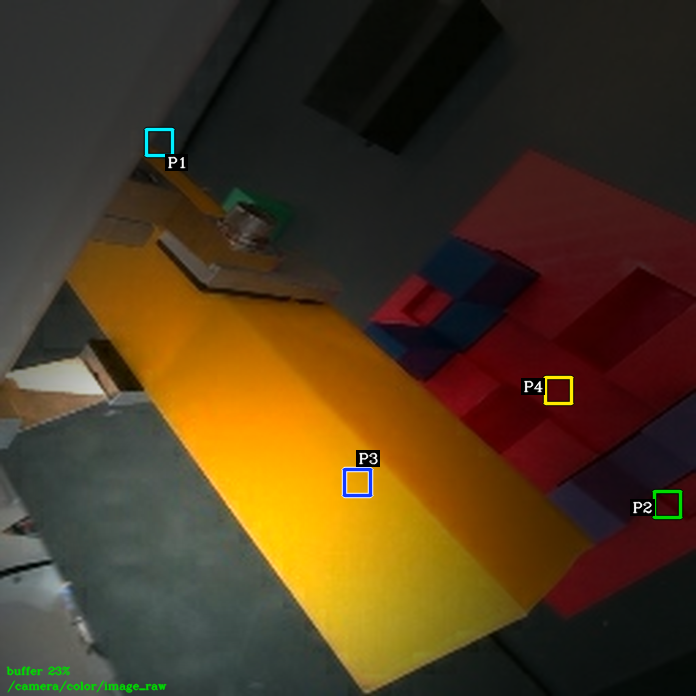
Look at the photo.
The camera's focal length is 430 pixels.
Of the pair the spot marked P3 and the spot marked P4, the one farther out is the spot marked P4.
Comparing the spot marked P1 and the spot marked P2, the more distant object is the spot marked P1.
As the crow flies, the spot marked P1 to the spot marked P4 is 50.1 centimetres.
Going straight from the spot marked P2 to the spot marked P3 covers 22.5 centimetres.
